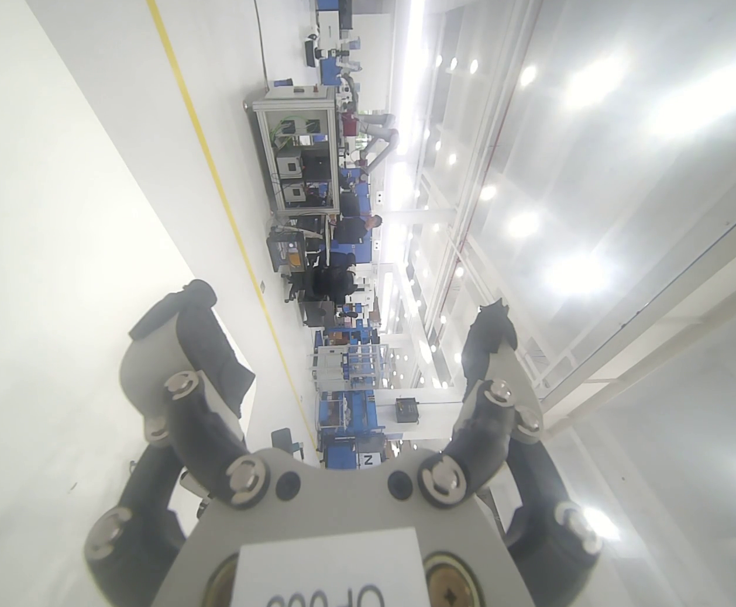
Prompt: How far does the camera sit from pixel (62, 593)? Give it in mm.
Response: 284 millimeters

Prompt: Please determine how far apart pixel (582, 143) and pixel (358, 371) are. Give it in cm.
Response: 520.8 centimeters

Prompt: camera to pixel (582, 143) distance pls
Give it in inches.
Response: 133.2 inches

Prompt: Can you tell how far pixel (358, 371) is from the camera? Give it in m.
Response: 5.931 meters

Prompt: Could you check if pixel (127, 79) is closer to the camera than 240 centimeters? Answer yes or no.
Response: Yes

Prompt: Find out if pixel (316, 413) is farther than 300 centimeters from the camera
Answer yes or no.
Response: Yes

